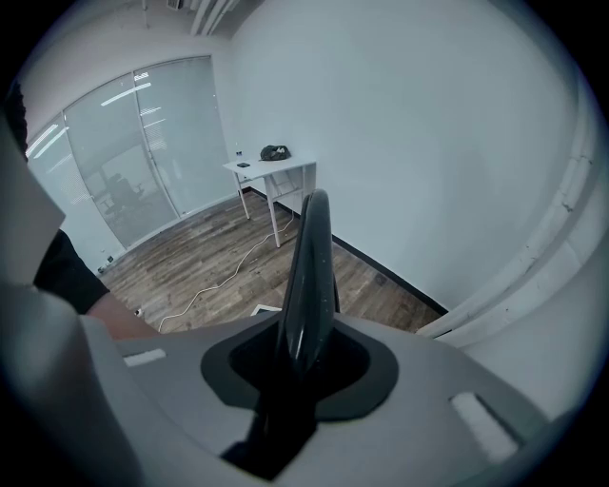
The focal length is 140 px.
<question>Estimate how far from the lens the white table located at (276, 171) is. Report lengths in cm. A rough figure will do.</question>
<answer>About 102 cm from the camera.</answer>
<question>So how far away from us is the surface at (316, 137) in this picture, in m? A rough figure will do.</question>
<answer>Roughly 1.05 m.</answer>
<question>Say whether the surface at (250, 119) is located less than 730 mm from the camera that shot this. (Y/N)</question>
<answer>N</answer>
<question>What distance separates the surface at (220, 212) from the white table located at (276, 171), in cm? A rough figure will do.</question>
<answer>I'd say 157 cm.</answer>
